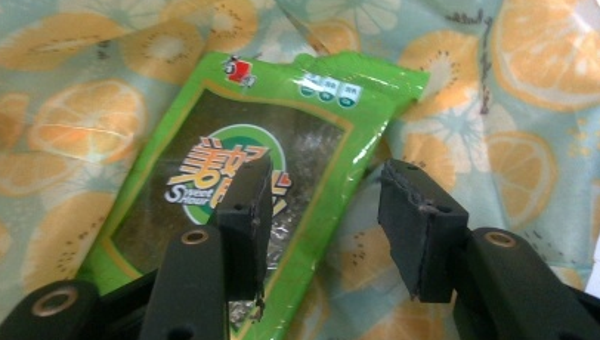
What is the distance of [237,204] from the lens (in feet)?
0.253

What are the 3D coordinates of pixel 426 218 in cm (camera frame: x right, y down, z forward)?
(2.8, 1.1, 7.2)

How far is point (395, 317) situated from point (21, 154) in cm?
16.4

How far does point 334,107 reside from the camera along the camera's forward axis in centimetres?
14.0

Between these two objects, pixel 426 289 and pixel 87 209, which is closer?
pixel 426 289

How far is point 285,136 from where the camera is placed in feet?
0.468

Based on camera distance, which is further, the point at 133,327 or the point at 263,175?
the point at 263,175

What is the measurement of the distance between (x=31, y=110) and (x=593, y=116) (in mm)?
207

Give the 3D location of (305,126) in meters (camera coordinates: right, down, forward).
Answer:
(0.002, -0.019, 0.142)

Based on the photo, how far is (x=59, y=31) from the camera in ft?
0.384

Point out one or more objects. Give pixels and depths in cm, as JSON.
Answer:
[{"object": "green snack packet", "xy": [278, 126], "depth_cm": 14.5}]

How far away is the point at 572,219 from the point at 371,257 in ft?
0.205

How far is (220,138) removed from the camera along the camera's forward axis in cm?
15.1

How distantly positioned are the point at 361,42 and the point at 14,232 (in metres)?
0.169

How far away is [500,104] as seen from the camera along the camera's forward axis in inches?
4.27

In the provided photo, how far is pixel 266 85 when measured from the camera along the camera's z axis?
154 millimetres

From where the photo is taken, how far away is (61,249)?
12.9cm

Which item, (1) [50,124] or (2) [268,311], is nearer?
(2) [268,311]
